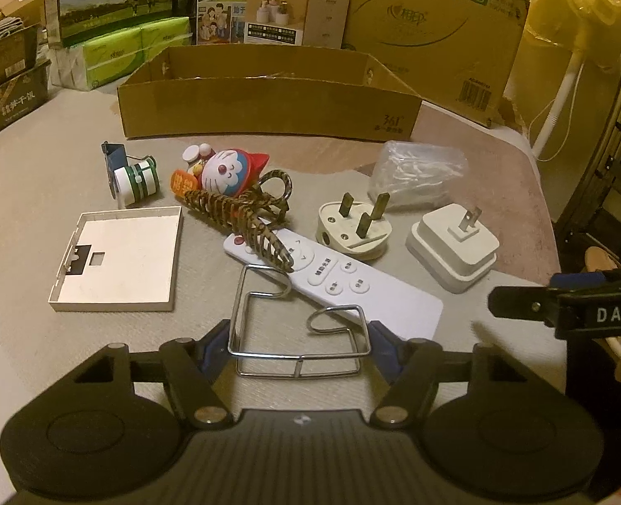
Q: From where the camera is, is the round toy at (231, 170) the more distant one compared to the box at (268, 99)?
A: no
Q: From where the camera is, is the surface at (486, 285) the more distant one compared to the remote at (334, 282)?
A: yes
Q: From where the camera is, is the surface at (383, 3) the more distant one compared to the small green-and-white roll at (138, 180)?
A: yes
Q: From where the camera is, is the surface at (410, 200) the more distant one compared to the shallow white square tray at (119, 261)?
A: yes
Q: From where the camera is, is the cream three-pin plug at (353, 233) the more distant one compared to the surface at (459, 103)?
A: no
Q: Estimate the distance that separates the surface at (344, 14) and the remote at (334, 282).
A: My estimate is 20.8 inches.
